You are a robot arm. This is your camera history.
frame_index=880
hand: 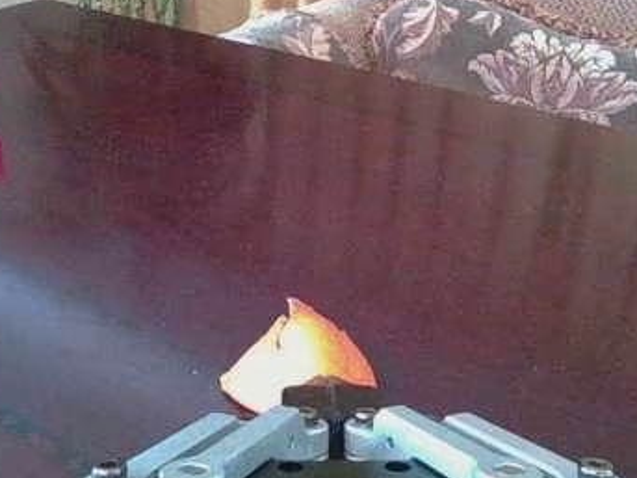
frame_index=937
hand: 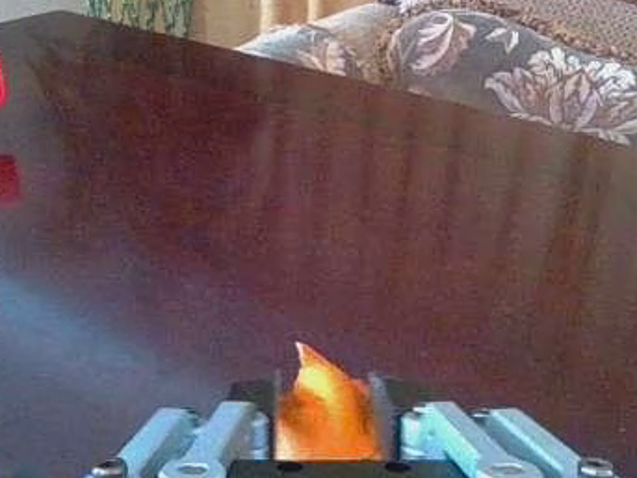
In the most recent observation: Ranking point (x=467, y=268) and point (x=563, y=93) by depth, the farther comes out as point (x=563, y=93).
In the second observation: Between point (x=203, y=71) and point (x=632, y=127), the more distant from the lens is point (x=632, y=127).
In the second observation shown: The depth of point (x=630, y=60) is 133.3 cm.
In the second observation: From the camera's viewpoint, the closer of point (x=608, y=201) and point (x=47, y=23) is point (x=608, y=201).
